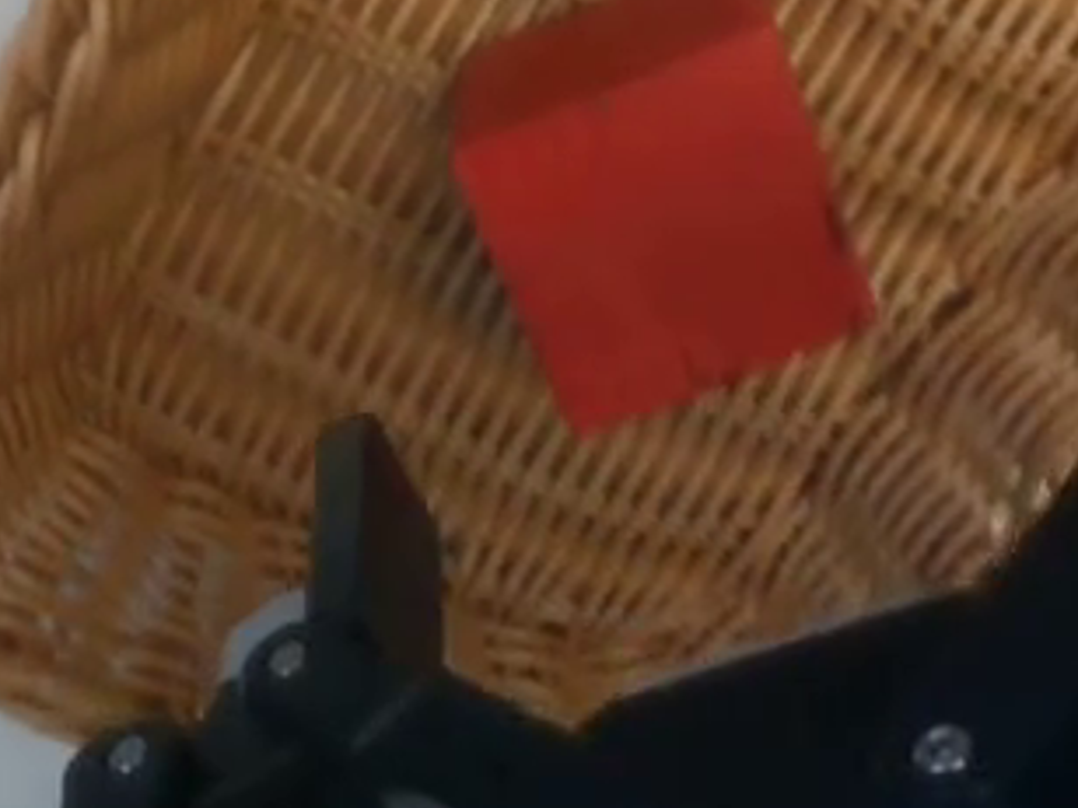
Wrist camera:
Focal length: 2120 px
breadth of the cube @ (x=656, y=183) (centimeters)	4.9
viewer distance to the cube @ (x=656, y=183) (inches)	11.9
